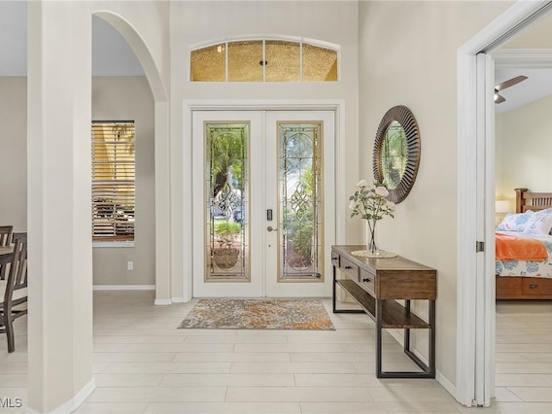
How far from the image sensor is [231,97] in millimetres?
4463

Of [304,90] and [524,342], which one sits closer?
[524,342]

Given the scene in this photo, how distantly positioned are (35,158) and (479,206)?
98.6 inches

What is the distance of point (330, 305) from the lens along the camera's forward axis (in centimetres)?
427

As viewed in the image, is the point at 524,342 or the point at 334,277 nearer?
the point at 524,342

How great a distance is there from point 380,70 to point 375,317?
2.42m

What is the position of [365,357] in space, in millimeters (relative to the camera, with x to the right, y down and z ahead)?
(692, 1158, 2869)

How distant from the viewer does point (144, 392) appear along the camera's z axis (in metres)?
2.30

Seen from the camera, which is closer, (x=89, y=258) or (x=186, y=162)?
(x=89, y=258)

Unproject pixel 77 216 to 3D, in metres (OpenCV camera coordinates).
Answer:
(-1.18, 0.05, 2.16)

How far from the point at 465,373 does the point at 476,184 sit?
3.65 feet

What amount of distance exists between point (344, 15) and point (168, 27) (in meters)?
2.14

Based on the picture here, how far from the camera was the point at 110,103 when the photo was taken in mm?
5071

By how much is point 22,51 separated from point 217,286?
3.70 m

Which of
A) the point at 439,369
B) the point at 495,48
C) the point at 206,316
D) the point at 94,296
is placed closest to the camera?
the point at 495,48

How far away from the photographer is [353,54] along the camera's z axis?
4.53m

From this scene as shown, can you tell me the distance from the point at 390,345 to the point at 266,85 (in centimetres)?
316

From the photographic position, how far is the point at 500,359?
2.90 metres

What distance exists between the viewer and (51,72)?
1996 mm

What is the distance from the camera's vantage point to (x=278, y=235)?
461 cm

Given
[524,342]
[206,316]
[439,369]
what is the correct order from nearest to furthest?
[439,369]
[524,342]
[206,316]

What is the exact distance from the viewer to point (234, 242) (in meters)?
4.62

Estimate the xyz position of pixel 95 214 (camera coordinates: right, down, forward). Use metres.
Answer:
(-2.55, 0.10, 5.15)
